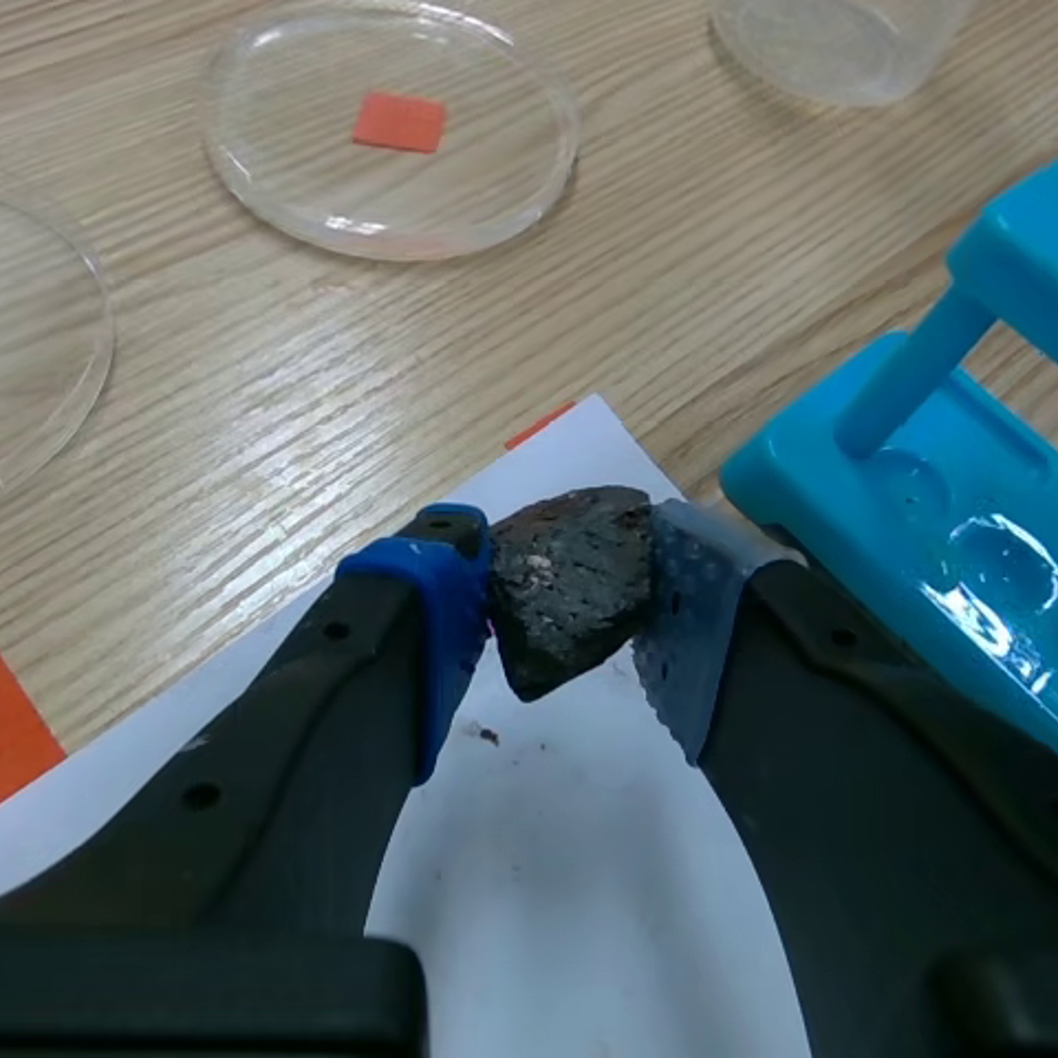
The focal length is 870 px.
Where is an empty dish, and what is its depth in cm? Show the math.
Position in the image: (492, 168)
Endpoints: (203, 131), (578, 131)
Apparent size = 578 - 203 = 375 px
Actual size ≈ 9.3 cm
Distance = focal length × actual size / apparent size = 870 × 9.3 / 375 = 21.6 cm
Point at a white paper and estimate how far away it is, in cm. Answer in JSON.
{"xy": [602, 880], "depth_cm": 13.8}
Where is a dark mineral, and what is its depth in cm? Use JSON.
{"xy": [569, 576], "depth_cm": 11.7}
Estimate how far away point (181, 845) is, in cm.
6.8
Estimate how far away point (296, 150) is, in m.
0.21
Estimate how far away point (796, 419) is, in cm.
17.0
